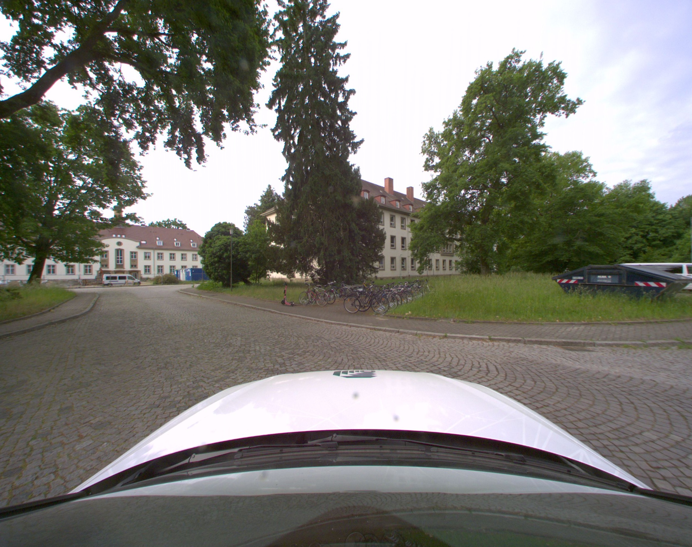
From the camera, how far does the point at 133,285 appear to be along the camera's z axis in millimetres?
45184

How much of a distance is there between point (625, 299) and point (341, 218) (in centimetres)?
1593

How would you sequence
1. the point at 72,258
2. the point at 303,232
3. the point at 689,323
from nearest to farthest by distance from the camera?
the point at 689,323
the point at 303,232
the point at 72,258

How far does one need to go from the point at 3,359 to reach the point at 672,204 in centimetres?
11685

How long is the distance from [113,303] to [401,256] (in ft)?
121

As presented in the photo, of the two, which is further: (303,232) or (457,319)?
(303,232)

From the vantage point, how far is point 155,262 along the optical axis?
245 feet

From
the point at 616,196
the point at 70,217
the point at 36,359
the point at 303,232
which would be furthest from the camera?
the point at 616,196

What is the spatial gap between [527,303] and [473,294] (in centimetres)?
169

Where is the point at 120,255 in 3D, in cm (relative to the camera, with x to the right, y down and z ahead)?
(-6212, -437, 6971)

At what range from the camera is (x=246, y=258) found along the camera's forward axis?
23998 millimetres

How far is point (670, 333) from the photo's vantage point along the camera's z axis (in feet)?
20.6

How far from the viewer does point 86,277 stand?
6509 centimetres

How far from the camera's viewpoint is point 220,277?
24387mm

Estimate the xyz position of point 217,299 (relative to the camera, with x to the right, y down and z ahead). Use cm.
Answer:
(-920, 189, 1781)

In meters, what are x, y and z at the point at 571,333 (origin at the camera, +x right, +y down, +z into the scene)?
(5.61, 1.54, 6.57)

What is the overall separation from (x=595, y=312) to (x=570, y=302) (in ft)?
2.39

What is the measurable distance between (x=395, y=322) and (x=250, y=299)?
1246 cm

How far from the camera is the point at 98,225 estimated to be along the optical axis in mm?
27511

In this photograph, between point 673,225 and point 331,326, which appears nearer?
point 331,326

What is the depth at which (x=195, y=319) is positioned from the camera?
31.9 ft

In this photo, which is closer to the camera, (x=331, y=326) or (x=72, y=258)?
(x=331, y=326)

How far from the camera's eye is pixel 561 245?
31.8 m
